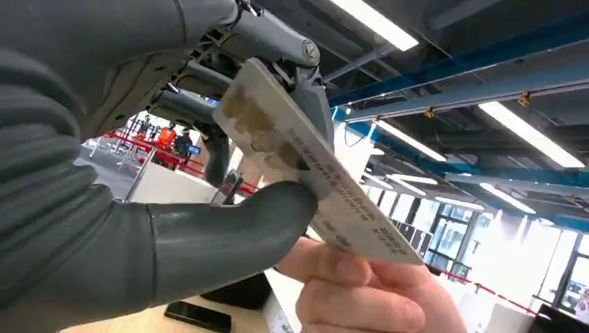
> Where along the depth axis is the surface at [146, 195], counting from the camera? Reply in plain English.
About 133 centimeters from the camera.
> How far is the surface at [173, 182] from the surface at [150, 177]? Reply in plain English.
It comes to 10 centimeters.
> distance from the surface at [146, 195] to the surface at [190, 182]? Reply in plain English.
About 19 centimeters.
